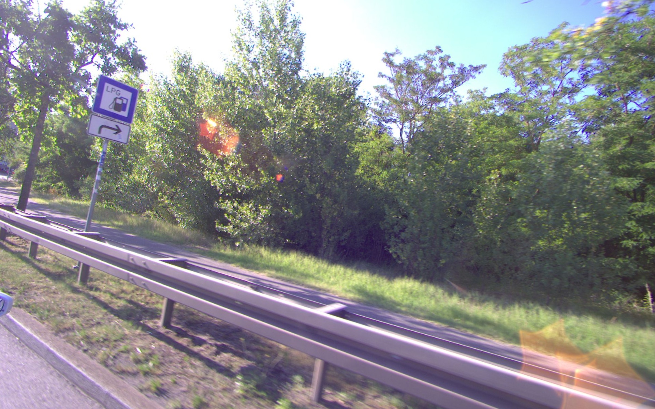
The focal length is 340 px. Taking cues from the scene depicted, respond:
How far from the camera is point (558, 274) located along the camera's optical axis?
8.17 metres

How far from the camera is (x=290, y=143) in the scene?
32.7 feet

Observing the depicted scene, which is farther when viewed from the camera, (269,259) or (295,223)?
(295,223)

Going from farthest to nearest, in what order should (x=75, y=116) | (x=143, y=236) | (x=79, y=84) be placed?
(x=143, y=236), (x=75, y=116), (x=79, y=84)

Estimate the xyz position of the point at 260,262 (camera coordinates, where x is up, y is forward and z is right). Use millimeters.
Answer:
(-1178, 8401, -1704)

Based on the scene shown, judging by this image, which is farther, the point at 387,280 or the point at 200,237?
the point at 200,237

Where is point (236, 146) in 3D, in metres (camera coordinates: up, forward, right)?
(1.99, 10.29, -2.81)

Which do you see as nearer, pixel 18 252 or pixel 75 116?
pixel 18 252

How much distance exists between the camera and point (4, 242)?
6888mm

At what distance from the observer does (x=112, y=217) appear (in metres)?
15.1

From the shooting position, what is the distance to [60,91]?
7.64 metres

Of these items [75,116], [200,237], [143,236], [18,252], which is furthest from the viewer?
[200,237]

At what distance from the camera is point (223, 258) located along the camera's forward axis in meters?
8.58

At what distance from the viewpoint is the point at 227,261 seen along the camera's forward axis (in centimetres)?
826

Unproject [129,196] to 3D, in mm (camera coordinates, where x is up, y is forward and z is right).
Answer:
(884, 17907, -10606)

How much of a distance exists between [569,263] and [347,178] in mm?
5990

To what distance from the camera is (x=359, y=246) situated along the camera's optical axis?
13.0 m

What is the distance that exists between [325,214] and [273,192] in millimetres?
1786

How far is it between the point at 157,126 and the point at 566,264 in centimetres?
1397

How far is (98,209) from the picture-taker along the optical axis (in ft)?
58.8

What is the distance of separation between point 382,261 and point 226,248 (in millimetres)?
8439

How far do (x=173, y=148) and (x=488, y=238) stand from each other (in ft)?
40.2

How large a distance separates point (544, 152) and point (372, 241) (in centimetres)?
965
